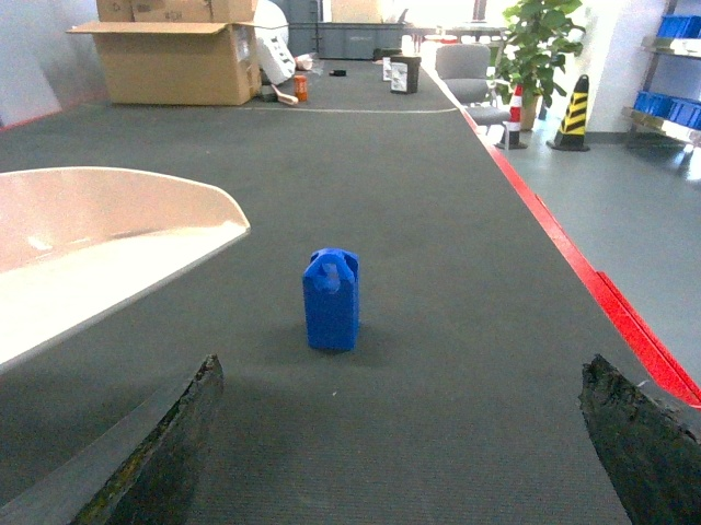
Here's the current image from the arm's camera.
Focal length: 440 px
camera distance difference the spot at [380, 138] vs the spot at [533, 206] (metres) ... 0.36
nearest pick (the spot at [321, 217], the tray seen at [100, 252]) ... tray seen at [100, 252]
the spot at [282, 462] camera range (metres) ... 0.32
